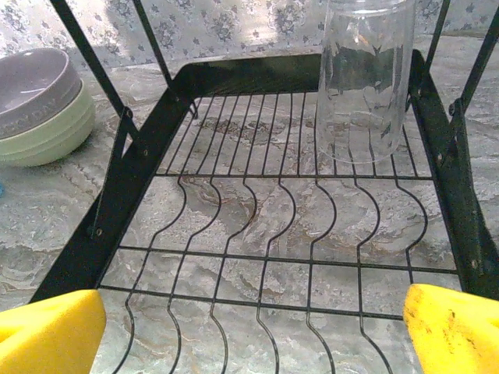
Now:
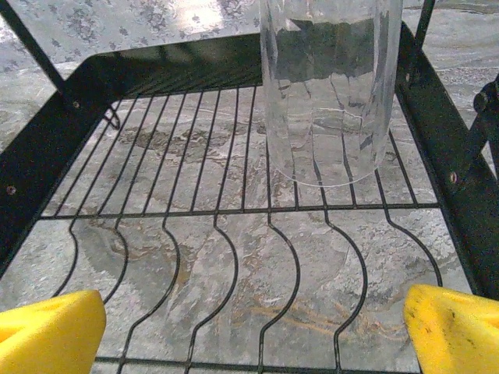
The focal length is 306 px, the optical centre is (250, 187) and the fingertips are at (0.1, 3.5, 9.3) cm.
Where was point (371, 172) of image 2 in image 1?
[388, 155]
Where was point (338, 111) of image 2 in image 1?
[367, 114]
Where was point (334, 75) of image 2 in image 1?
[367, 88]
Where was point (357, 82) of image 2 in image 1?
[381, 93]
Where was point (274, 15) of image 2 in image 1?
[332, 45]
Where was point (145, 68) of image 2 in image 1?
[224, 75]
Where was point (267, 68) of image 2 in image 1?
[324, 81]
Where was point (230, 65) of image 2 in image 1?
[288, 75]
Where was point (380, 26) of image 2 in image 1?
[397, 54]
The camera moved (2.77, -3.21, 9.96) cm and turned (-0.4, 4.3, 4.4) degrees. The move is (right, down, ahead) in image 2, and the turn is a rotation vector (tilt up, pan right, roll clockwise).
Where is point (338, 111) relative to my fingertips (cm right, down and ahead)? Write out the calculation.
Same point in image 1: (367, 114)
Lens distortion: small
Without the rotation = (367, 114) rotated by (0.4, -4.3, -4.4) degrees = (336, 106)
Parallax in y = 106 - 111 = -5 px, too small to triangulate
Estimated depth ~ 17.3 cm
Right of the camera = (x - centre x) * depth / focal length = (338 - 250) * 17.3 / 306 = 5.0 cm
Down from the camera = (y - centre y) * depth / focal length = (111 - 187) * 17.3 / 306 = -4.3 cm
Offset = (right, down, depth) - fingertips = (5.0, -4.3, 17.3) - (0.1, 3.5, 9.3) = (4.9, -7.8, 8.0) cm
If I closed now, would that point be between the fingertips? no
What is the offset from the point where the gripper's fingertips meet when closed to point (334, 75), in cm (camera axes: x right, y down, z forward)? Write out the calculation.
Same point in image 1: (367, 88)
Lens distortion: small
Without the rotation = (367, 88) rotated by (0.4, -4.3, -4.4) degrees = (334, 80)
Parallax in y = 80 - 75 = 5 px, too small to triangulate
Estimated depth ~ 15.6 cm
Right of the camera = (x - centre x) * depth / focal length = (334 - 250) * 15.6 / 306 = 4.3 cm
Down from the camera = (y - centre y) * depth / focal length = (75 - 187) * 15.6 / 306 = -5.7 cm
Offset = (right, down, depth) - fingertips = (4.3, -5.7, 15.6) - (0.1, 3.5, 9.3) = (4.2, -9.2, 6.3) cm
If I closed now, would that point be between the fingertips? no
